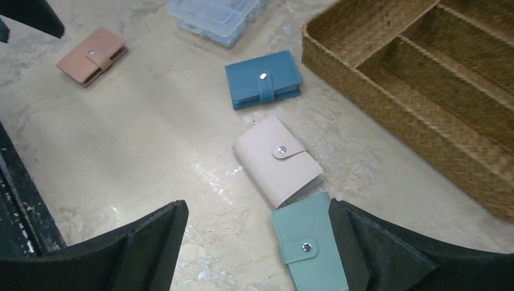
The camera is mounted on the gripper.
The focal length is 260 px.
Is the gripper's right side, from the camera's view, the side facing the pale teal-green wallet? yes
To get closer to the pale teal-green wallet, which way should the gripper slide sideways in the camera's view, left or right? right
